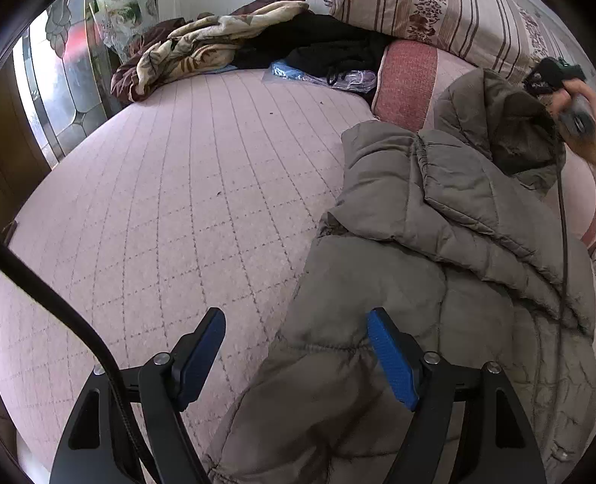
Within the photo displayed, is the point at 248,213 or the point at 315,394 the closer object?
the point at 315,394

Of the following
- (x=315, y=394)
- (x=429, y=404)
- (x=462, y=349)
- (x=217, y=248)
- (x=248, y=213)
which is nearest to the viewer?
(x=429, y=404)

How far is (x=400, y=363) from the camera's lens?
2.75 inches

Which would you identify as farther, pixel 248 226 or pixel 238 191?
pixel 238 191

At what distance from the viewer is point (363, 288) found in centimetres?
12.5

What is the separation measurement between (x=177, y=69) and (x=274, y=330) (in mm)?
593

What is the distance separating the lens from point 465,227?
0.144 m

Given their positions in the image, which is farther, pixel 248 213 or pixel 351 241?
pixel 248 213

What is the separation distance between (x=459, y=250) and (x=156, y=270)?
23.1cm

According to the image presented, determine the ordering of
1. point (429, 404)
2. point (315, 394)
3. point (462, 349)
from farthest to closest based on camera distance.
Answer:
1. point (462, 349)
2. point (315, 394)
3. point (429, 404)

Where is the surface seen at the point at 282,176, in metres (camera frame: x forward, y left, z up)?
(0.237, 0.016, 0.068)

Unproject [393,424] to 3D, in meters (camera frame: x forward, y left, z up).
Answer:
(0.087, -0.051, -0.096)

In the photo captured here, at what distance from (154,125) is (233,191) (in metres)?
0.247

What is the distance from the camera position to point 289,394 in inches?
3.60

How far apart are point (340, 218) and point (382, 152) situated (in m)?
0.081

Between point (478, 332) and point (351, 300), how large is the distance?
0.341 feet

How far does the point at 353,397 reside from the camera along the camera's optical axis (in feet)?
0.305

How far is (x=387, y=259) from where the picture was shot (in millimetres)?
140

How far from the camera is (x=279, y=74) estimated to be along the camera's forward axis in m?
0.409

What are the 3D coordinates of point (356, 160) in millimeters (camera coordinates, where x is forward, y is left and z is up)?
(197, -53, 74)

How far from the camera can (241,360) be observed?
5.22 inches

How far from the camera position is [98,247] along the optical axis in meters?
0.165

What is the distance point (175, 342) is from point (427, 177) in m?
0.227
